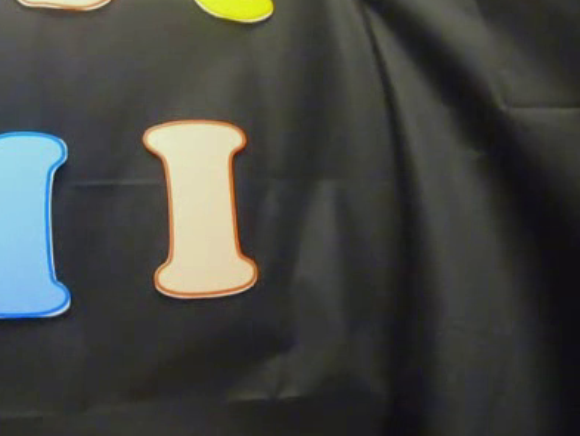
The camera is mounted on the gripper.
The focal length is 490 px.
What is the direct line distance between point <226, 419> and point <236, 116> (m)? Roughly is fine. About 0.55 m apart.
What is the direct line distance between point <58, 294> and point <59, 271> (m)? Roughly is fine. About 0.04 m apart.
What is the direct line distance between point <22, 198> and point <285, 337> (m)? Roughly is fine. About 0.48 m apart.
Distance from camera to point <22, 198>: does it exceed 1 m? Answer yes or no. no
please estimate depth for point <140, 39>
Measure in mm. That's 692 mm.
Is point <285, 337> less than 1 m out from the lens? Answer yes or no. yes
